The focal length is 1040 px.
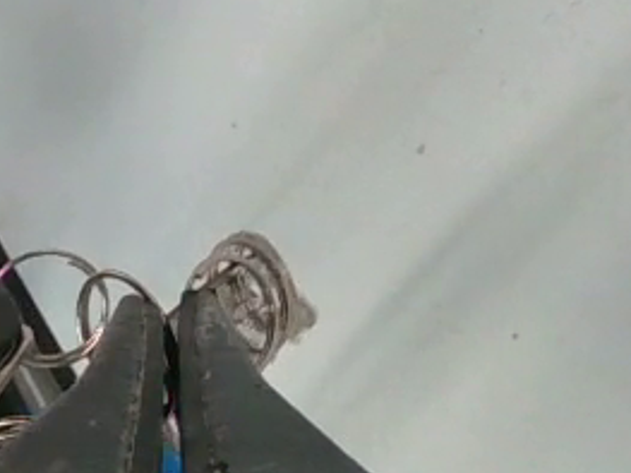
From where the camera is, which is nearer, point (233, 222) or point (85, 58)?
point (233, 222)

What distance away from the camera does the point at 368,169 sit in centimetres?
45.2

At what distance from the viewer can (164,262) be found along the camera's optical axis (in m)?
0.501

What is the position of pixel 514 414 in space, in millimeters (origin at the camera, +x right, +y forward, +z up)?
(70, 387, -64)

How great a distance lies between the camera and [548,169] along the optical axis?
0.408 metres

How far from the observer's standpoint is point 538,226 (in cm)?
40.3

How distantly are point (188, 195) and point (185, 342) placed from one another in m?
0.391

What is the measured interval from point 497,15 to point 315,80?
89 mm

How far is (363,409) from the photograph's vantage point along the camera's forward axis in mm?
420

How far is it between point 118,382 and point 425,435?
0.311 metres

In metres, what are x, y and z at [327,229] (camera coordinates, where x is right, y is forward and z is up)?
(0.004, 0.455, 0.003)

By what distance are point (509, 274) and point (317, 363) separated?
88mm

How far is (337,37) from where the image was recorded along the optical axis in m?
0.482

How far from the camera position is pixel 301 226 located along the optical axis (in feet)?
1.517

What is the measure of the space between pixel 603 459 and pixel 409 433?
0.240 feet

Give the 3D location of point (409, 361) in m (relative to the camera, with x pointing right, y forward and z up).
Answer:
(0.035, 0.416, -0.049)

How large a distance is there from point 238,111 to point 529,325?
0.604 ft

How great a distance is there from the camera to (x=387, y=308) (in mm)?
428

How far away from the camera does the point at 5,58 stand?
62.6 centimetres
